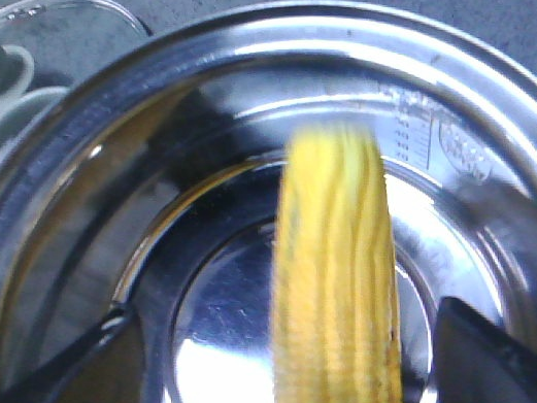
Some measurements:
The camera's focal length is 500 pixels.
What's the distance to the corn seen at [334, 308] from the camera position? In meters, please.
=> 0.151
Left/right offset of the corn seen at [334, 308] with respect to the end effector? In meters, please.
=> 0.015 right
